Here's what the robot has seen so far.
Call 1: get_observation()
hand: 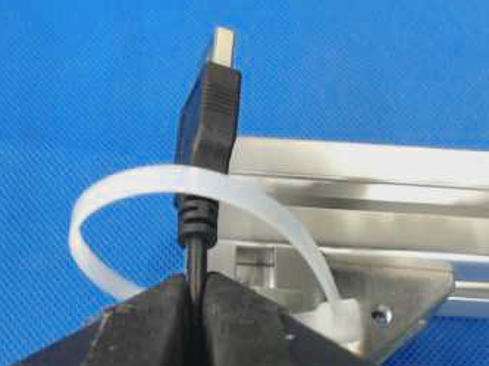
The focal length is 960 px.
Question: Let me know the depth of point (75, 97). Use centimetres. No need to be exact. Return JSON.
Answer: {"answer_cm": 25}

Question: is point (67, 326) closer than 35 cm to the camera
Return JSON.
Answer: {"answer": true}

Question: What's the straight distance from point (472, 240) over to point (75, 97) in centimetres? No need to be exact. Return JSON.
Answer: {"answer_cm": 11}

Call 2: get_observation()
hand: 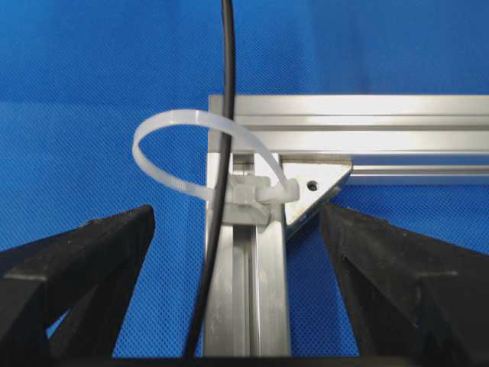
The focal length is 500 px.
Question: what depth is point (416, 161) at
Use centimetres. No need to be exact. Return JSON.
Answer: {"answer_cm": 20}

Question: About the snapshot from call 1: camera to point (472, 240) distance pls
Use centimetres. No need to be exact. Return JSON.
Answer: {"answer_cm": 20}

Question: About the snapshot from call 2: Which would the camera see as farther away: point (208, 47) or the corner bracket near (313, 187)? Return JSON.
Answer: {"answer": "point (208, 47)"}

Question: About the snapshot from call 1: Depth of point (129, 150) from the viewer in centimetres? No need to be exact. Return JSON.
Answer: {"answer_cm": 24}

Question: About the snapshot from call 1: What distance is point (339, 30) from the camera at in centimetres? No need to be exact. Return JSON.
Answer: {"answer_cm": 27}

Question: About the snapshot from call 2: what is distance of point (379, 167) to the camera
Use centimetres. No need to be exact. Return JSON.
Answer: {"answer_cm": 20}

